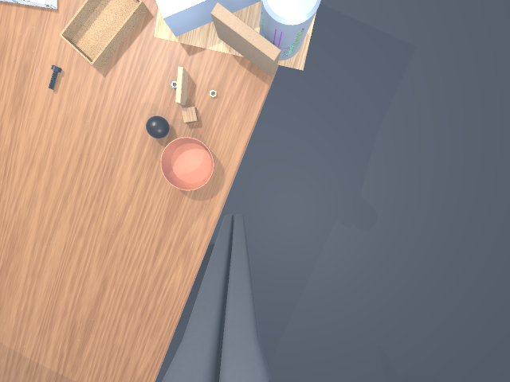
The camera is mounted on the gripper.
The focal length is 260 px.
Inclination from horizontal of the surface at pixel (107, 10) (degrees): 0°
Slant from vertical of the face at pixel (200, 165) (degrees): 90°
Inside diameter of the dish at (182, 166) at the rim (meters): 0.08 m
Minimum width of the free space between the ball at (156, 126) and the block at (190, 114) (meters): 0.02 m
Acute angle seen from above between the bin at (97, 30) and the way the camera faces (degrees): 44°
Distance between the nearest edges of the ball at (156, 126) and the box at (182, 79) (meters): 0.03 m
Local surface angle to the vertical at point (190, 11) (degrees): 1°
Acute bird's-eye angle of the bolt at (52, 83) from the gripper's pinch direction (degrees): 66°
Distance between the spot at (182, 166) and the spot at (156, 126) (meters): 0.07 m
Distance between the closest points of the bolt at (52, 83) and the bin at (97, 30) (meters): 0.04 m
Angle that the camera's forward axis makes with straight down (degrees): 9°
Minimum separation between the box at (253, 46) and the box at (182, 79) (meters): 0.07 m
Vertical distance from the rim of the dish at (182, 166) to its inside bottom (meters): 0.03 m
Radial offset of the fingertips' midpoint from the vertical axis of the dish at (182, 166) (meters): 0.09 m
